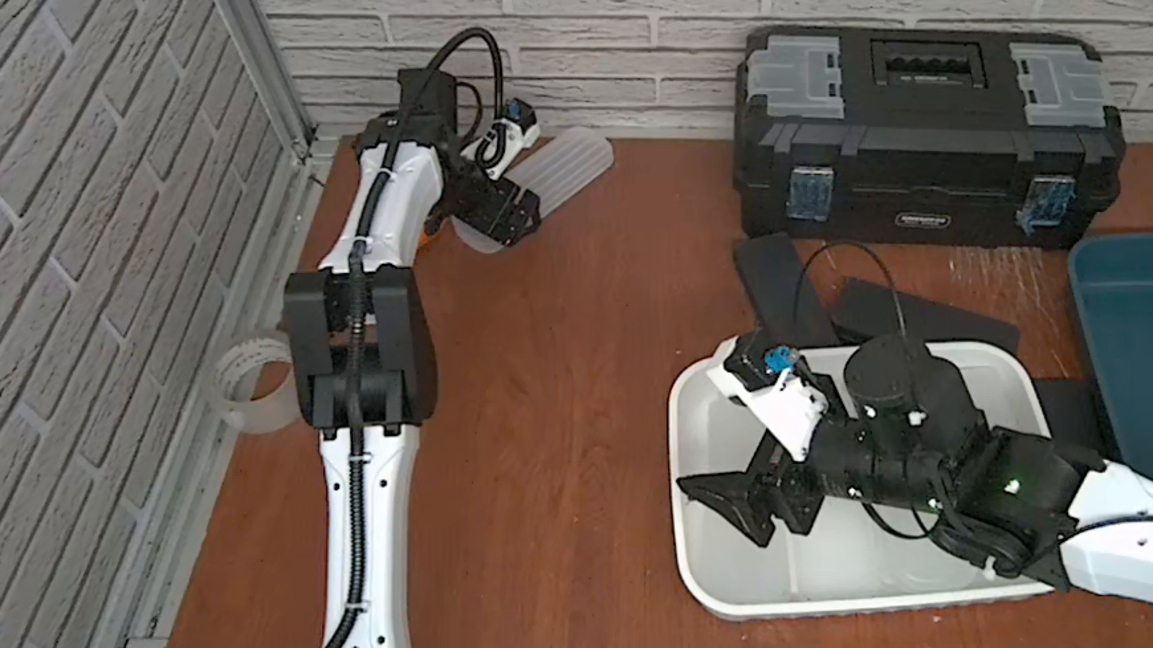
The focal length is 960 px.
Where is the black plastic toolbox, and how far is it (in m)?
(846, 133), 0.998 m
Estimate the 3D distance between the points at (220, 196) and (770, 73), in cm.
64.0
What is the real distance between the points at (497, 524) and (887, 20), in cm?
71.4
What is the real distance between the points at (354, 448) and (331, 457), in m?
0.018
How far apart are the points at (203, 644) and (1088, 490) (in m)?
0.763
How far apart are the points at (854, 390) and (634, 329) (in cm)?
48.1
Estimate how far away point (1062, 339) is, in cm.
105.1
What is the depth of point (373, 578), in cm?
69.1
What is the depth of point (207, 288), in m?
1.070
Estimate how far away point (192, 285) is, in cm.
103.9
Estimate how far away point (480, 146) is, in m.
1.040
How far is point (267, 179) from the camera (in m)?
1.214
